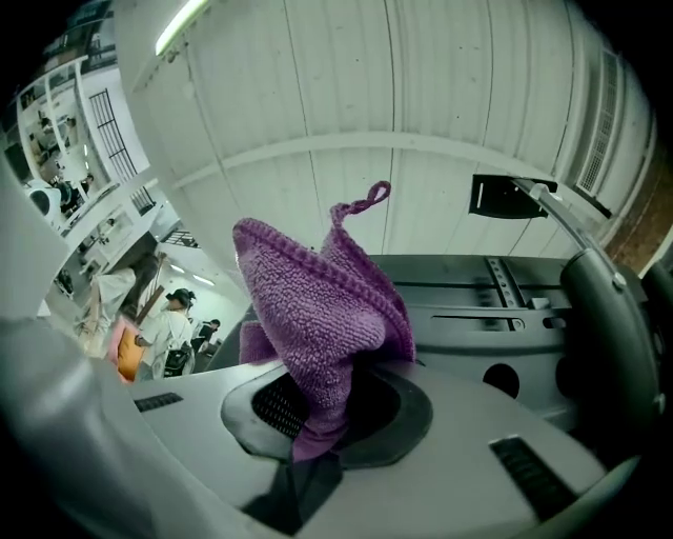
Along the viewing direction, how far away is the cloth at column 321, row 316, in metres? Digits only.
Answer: 0.068
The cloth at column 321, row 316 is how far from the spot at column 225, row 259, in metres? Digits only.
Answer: 4.046
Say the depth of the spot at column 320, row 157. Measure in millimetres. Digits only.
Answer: 1272
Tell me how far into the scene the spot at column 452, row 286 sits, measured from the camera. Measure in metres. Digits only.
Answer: 0.226
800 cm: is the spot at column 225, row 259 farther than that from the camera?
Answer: No.
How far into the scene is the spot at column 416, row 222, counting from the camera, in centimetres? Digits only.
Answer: 145.8
